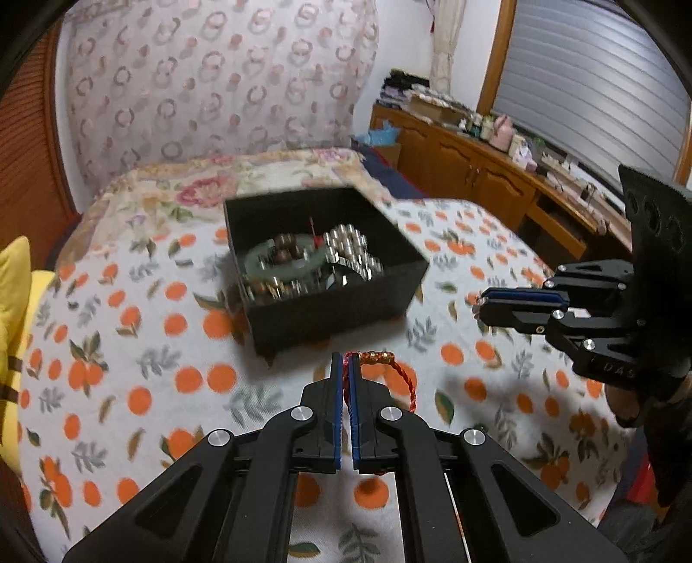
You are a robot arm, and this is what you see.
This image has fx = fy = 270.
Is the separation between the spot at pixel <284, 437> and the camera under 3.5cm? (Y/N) N
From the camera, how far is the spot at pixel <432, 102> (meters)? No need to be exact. About 1.32m from the camera.
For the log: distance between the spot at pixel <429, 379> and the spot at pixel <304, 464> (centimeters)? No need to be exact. About 14cm.
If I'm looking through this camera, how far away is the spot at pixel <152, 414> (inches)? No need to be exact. I'd estimate 5in.
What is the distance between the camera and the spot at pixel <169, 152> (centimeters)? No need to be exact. That's 138cm.
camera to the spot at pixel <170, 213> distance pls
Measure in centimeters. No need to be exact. 73cm, roughly.
